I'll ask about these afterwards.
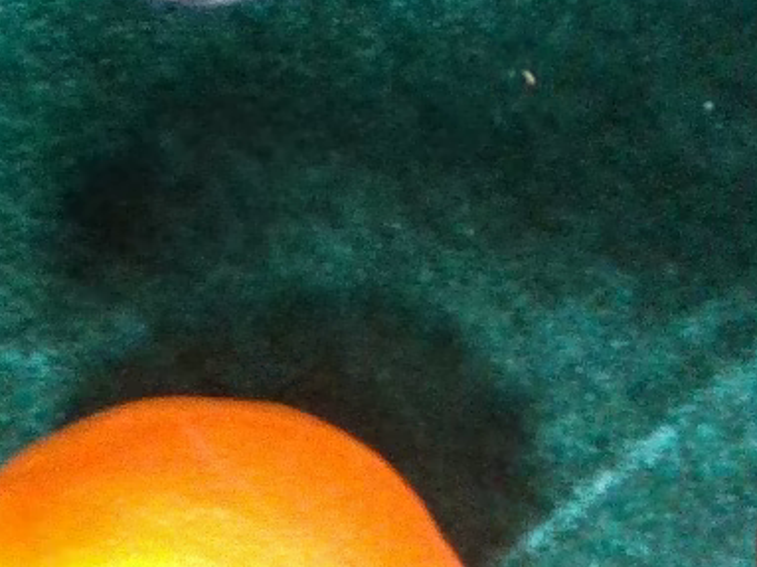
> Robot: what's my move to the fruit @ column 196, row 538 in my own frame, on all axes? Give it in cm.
left 0.9 cm / down 1.1 cm / forward 0.6 cm
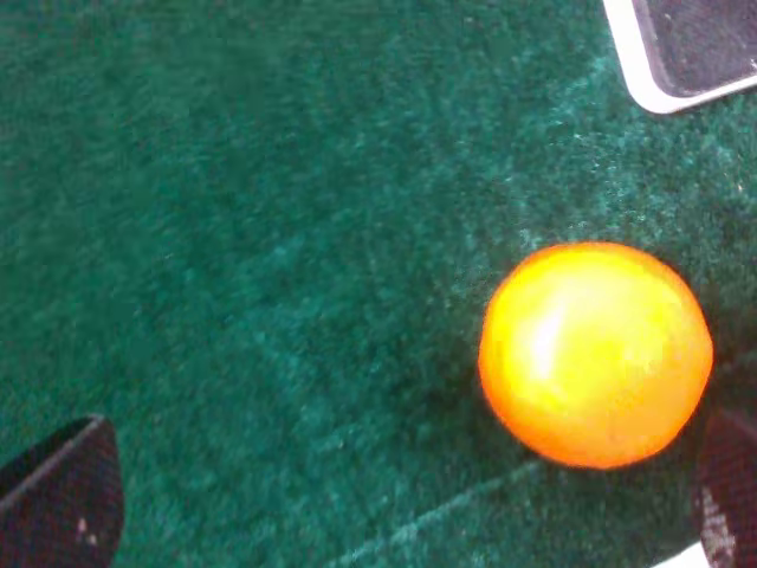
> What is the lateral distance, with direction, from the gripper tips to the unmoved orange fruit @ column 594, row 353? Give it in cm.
right 6.2 cm
